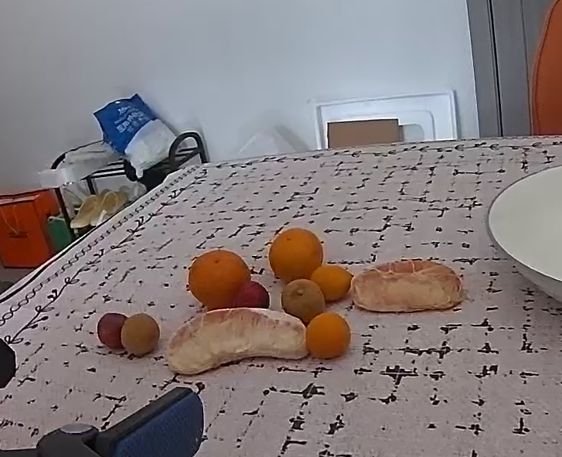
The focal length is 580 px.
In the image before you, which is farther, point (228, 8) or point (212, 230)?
point (228, 8)

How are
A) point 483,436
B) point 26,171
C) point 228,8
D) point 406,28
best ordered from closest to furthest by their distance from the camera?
point 483,436 < point 406,28 < point 228,8 < point 26,171

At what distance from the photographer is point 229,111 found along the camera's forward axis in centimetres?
207.8

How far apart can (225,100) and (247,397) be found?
6.095 feet

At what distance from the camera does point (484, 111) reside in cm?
173.3

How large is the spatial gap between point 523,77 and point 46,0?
1876 mm

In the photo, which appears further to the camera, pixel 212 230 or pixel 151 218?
pixel 151 218

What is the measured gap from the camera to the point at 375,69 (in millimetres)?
1820

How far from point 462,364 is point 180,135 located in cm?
201.2

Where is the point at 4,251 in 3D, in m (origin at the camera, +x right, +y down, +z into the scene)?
(-1.382, 0.098, 2.629)

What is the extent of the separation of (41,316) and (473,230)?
1.146 feet

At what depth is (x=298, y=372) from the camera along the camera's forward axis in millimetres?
313

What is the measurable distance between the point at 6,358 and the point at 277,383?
152mm

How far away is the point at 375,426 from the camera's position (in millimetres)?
258

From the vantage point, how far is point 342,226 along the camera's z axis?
46.0 cm

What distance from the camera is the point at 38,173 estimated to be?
2.495 metres

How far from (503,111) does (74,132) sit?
1720mm

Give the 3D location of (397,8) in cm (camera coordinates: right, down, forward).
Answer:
(34.8, -70.1, 171.1)

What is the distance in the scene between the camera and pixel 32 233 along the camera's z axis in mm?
2467

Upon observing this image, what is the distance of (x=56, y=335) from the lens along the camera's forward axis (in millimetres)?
408

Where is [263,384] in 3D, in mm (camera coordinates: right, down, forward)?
(-11, 84, 307)

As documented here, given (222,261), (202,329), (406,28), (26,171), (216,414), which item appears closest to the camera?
(216,414)

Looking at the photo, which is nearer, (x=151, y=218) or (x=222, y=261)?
(x=222, y=261)
